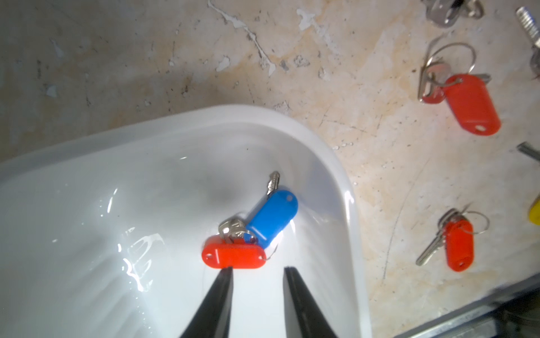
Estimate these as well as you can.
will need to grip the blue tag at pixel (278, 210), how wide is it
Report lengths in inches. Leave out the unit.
0.8
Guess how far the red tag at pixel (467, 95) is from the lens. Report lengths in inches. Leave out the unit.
4.9
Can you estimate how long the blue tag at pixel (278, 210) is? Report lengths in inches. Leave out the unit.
1.5
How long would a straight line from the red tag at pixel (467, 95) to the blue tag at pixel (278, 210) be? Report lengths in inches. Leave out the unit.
5.7
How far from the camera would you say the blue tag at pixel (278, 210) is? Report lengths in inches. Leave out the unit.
5.3
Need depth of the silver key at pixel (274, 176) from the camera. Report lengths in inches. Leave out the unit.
5.4
